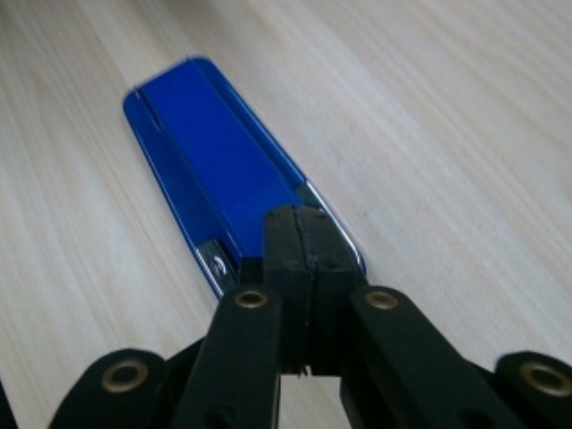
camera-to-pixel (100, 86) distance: 19 centimeters
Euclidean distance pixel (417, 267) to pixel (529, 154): 7 centimeters
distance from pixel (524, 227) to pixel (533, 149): 4 centimeters
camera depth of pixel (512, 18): 20 centimeters
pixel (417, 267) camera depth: 16 centimeters
